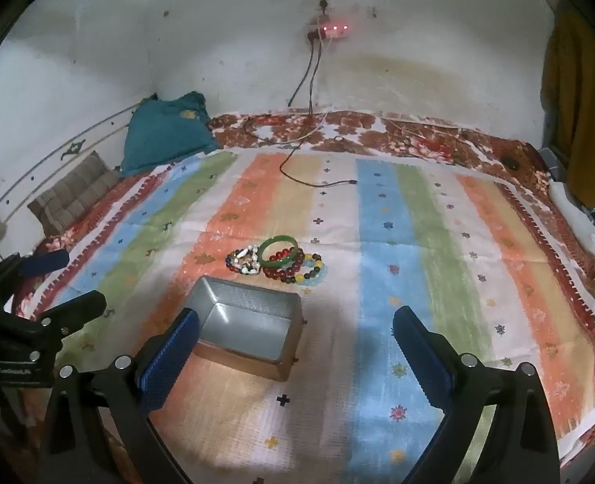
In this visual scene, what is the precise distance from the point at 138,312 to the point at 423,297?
459mm

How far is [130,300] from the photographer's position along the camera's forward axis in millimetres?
341

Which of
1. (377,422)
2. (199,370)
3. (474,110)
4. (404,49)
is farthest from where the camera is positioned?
(474,110)

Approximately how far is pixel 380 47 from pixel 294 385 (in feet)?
3.713

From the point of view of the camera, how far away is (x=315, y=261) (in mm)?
397

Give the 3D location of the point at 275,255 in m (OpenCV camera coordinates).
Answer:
(-0.039, 0.024, 0.425)

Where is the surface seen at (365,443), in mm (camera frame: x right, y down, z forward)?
(73, 218, 186)

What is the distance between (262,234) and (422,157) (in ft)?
2.094

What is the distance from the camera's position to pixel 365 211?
0.501 m

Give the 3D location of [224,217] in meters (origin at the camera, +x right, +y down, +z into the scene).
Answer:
(-0.158, -0.053, 0.506)

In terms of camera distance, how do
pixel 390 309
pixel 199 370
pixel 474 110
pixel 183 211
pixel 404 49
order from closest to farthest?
pixel 199 370
pixel 390 309
pixel 183 211
pixel 404 49
pixel 474 110

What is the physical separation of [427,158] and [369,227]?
494 mm

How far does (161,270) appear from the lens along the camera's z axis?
394 mm

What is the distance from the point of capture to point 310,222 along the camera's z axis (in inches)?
19.05

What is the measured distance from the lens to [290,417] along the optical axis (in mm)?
219

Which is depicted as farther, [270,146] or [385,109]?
[385,109]

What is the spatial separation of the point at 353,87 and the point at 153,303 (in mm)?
1043

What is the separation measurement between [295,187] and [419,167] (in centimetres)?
41.4

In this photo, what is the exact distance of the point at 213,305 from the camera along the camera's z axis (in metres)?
0.332

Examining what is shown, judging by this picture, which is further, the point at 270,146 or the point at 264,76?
the point at 264,76

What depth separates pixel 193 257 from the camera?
418mm

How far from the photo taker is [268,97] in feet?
3.189

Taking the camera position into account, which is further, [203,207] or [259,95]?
[259,95]
